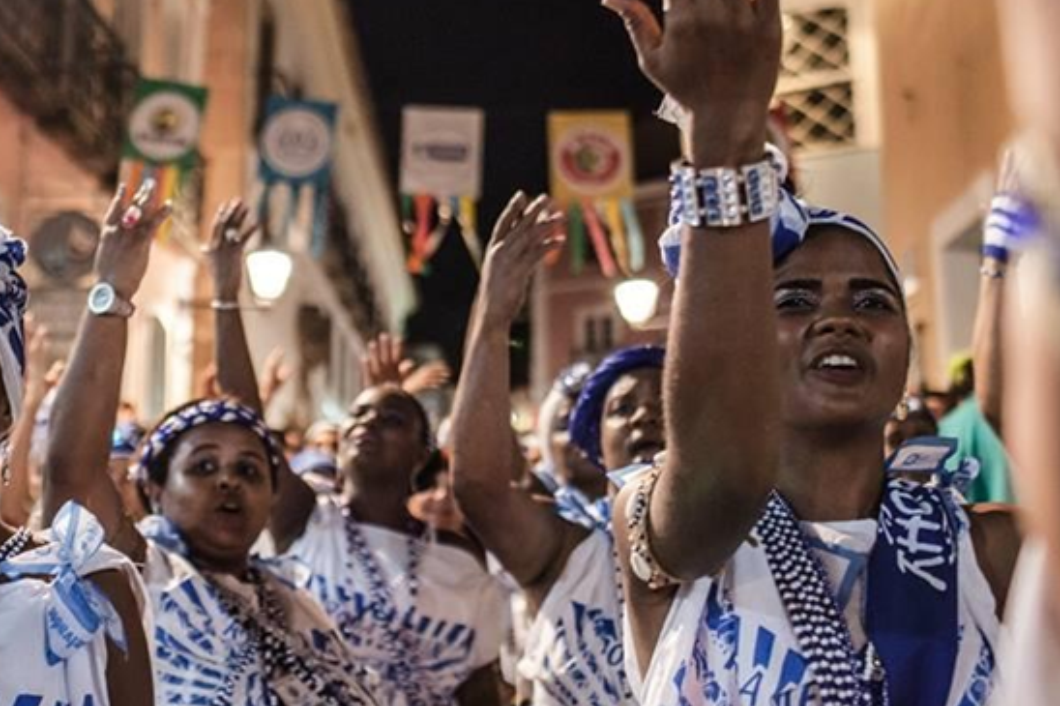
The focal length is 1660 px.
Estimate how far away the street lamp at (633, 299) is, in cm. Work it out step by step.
Endpoints: (636, 277), (636, 328)
Actual size ≈ 27.1 cm
Apparent size = 328 - 277 = 51 px
Depth = focal length · actual size / apparent size = 1660 · 27.1 / 51 = 882.1 cm
